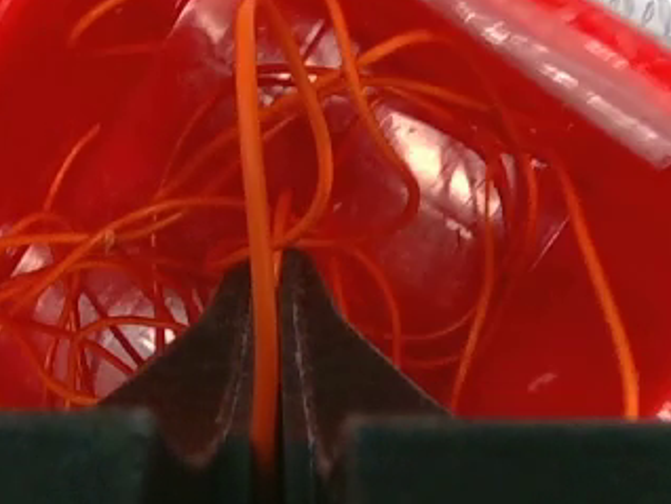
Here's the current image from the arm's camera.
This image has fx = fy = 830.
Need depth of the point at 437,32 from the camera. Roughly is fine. Somewhere near 12 cm.
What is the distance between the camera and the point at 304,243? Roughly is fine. That's 18 cm.
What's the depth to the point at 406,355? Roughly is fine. Approximately 19 cm.
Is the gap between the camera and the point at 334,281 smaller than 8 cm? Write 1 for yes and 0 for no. 0
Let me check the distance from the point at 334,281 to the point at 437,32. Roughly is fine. ~8 cm
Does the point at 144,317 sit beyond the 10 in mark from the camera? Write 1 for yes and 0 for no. 0
